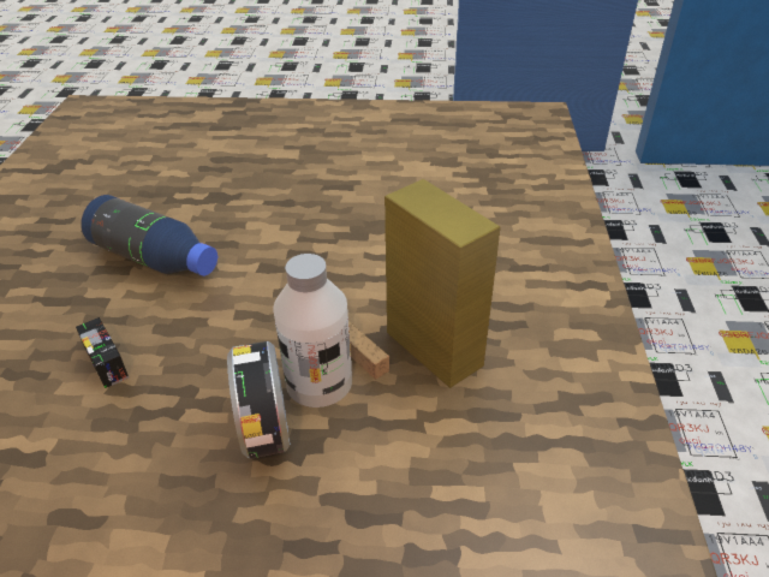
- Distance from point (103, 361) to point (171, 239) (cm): 14.9
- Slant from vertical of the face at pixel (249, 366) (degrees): 84
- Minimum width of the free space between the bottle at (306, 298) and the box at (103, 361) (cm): 13.8
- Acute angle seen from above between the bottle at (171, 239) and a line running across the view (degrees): 30
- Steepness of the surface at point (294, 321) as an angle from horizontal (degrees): 59
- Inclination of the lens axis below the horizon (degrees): 41
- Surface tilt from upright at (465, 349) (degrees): 0
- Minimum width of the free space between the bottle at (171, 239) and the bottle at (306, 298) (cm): 14.6
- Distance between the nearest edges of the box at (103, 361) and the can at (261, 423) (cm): 10.7
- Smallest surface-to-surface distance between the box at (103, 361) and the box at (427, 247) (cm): 23.2
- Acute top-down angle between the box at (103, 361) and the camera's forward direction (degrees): 34
